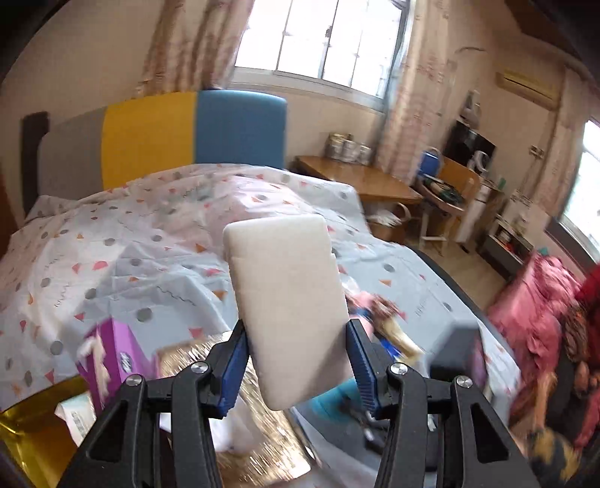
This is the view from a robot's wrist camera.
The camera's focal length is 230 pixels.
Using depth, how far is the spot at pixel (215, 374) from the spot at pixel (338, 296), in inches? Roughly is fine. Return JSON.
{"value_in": 3}
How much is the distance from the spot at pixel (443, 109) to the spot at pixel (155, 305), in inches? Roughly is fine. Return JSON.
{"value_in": 85}
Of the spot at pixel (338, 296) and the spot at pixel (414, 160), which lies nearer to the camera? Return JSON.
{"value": "spot at pixel (338, 296)"}
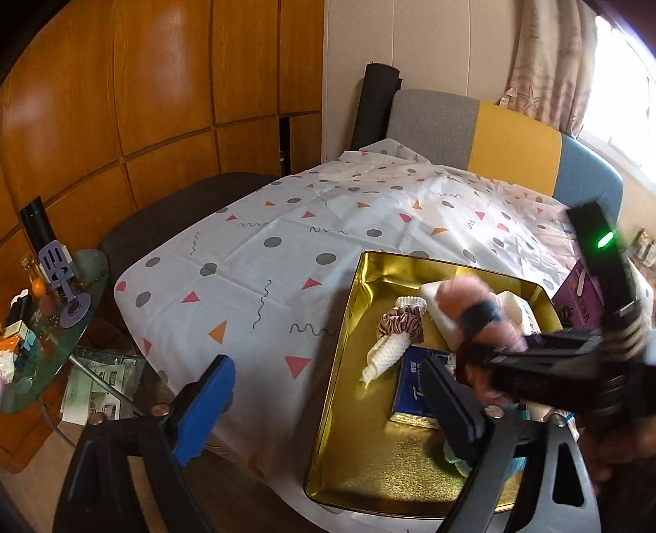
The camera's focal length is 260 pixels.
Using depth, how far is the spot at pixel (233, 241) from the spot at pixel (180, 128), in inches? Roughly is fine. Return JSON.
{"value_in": 24}
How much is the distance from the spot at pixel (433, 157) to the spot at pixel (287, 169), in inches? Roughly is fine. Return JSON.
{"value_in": 29}
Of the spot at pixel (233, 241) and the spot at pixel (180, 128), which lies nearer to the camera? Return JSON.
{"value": "spot at pixel (233, 241)"}
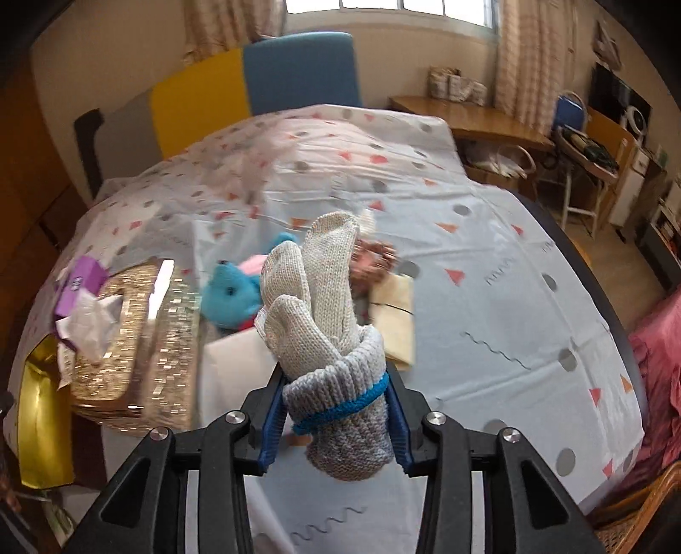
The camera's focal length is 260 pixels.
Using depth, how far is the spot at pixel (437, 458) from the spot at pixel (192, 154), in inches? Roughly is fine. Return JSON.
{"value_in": 40}
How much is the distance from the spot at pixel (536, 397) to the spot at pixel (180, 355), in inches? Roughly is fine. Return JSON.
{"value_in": 14}
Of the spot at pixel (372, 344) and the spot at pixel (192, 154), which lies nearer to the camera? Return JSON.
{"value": "spot at pixel (372, 344)"}
